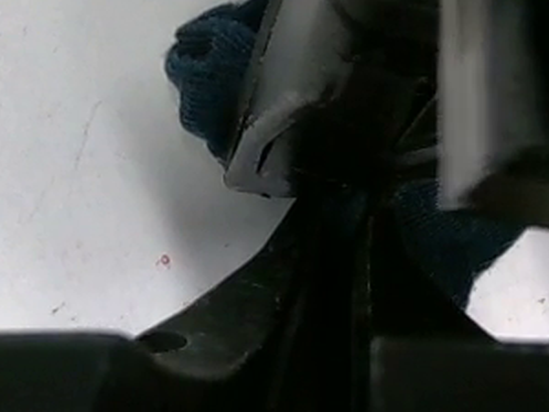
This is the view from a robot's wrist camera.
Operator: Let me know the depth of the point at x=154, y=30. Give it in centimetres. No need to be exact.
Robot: The camera sees the point at x=154, y=30 at a depth of 13 cm.
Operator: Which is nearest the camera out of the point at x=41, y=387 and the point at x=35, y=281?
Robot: Comparing the point at x=41, y=387 with the point at x=35, y=281, the nearer to the camera is the point at x=41, y=387.
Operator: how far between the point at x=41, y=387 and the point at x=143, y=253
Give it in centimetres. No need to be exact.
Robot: The vector from the point at x=41, y=387 to the point at x=143, y=253 has a length of 12 cm.
